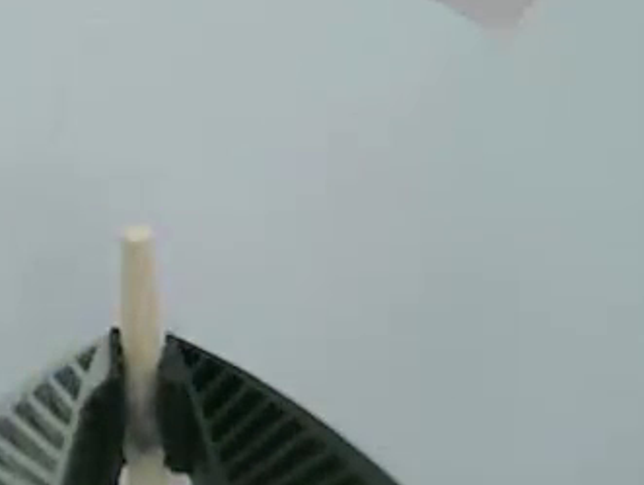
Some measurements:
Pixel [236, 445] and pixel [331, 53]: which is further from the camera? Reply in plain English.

Between pixel [236, 445] and pixel [331, 53], the greater distance from the camera belongs to pixel [331, 53].

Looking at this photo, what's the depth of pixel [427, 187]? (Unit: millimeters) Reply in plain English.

Pixel [427, 187] sits 480 millimeters from the camera.

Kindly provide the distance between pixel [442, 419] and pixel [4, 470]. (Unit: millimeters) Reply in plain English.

Going straight from pixel [442, 419] to pixel [4, 470] covers 457 millimeters.

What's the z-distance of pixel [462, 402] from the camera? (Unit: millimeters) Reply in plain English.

The depth at pixel [462, 402] is 535 millimeters.

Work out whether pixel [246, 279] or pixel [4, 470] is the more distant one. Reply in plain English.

Given pixel [246, 279] and pixel [4, 470], the farther one from the lens is pixel [246, 279].

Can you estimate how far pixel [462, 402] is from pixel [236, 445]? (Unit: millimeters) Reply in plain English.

The actual distance between pixel [236, 445] and pixel [462, 402] is close to 443 millimeters.

